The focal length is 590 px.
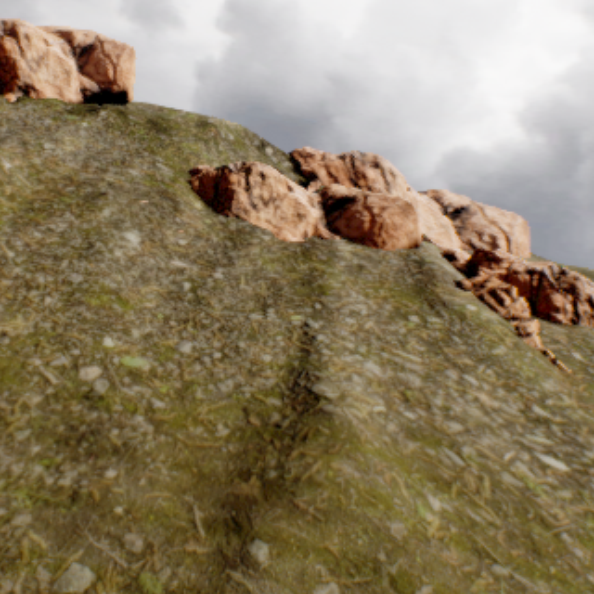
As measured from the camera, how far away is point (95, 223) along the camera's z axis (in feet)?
161

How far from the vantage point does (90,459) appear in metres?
27.8

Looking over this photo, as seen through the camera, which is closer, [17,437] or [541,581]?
[541,581]

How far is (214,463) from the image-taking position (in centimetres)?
2882

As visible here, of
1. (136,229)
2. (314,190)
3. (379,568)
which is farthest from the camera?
(314,190)

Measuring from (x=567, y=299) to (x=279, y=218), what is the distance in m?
26.5

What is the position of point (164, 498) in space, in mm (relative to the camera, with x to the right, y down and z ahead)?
(-5692, 8060, 26269)

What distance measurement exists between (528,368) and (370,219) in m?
21.8

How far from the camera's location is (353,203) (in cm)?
6323

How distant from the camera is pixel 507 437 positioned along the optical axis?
118 ft

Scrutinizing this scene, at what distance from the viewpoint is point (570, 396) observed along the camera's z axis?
140 ft

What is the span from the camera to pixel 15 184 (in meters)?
51.4

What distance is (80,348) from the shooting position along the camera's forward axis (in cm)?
3532

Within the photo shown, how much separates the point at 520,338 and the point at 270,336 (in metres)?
19.7

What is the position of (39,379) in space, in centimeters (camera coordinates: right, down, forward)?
(-1407, 434, 3222)

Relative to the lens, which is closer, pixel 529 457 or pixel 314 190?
pixel 529 457

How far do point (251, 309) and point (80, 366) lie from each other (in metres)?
13.3

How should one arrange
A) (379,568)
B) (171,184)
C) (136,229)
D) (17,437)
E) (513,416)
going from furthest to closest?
(171,184) > (136,229) > (513,416) > (17,437) > (379,568)

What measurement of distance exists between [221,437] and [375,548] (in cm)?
872

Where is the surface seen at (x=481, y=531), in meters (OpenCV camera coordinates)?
(7.34, 9.25, 28.38)

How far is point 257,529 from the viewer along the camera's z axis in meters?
25.2

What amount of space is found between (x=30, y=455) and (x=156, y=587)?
9.19 metres

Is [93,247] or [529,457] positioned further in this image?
[93,247]
